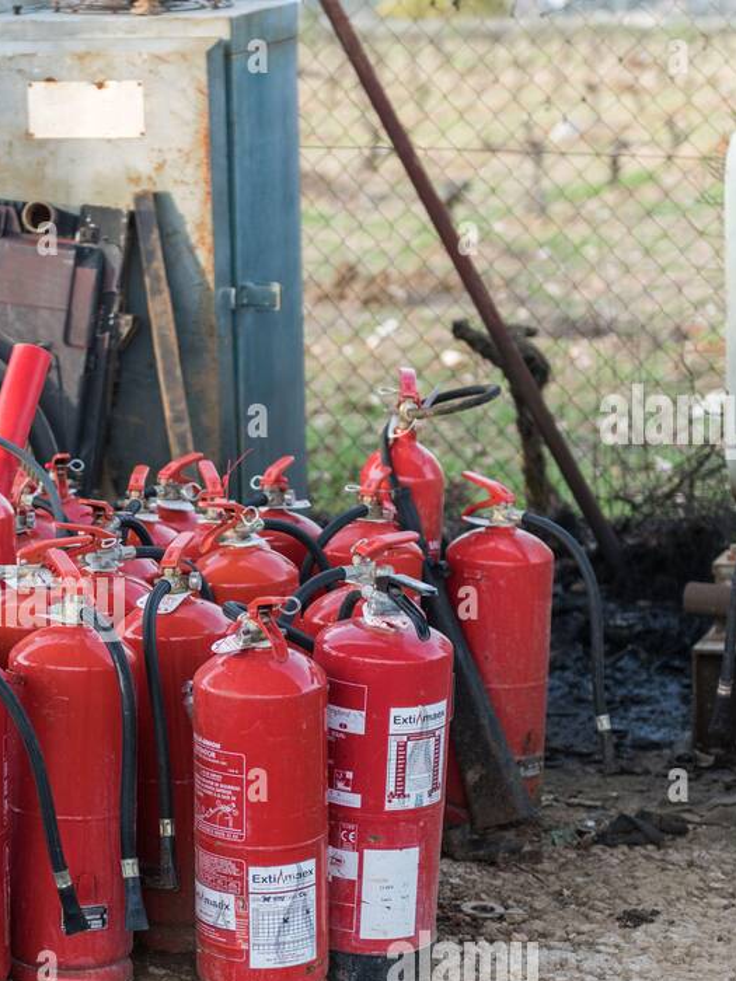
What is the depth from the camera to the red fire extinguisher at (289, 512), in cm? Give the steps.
Edge pixels: (266, 467), (305, 569)
Real span across the view ≈ 24.9 cm
Span in the image = sqrt((305 - 266)^2 + (569 - 467)^2) = 109 px
Focal length ≈ 2240 px
Distance = focal length * real span / span in the image = 2240 * 24.9 / 109 = 511.7 cm
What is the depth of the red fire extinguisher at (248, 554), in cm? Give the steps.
Edge pixels: (221, 508), (286, 597)
Real span across the view ≈ 23.2 cm
Span in the image = sqrt((286 - 221)^2 + (597 - 508)^2) = 110 px
Distance = focal length * real span / span in the image = 2240 * 23.2 / 110 = 472.4 cm
